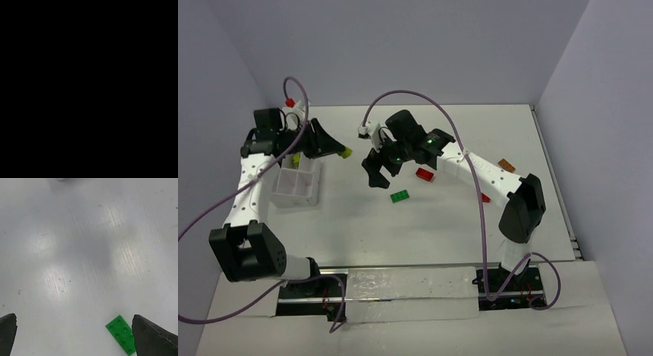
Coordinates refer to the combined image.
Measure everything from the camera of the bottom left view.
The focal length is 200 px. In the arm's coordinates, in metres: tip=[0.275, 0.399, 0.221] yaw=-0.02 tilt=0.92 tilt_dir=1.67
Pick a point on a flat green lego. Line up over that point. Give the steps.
Flat green lego: pixel (121, 334)
Where the gripper would land: (97, 308)
Offset right in the picture ≈ 0.040 m
Offset up in the picture ≈ -0.041 m
Picture right, in the arm's axes = (cos(yaw), sin(yaw)) = (cos(-0.02), sin(-0.02)) = (1.000, -0.020)
Picture up, in the arm's axes = (-sin(yaw), cos(yaw)) = (0.020, 1.000)
Move = offset right * picture right + offset up * picture up = 0.040 * (1.000, -0.020) + (-0.041) * (0.020, 1.000) = (0.039, -0.042) m
Target = tip + move = (0.275, 0.399) + (0.039, -0.042) = (0.314, 0.357) m
Distance to move = sqrt(0.039^2 + (-0.042)^2) = 0.057 m
Lined up already (within 0.02 m)? 0.057 >= 0.02, so no
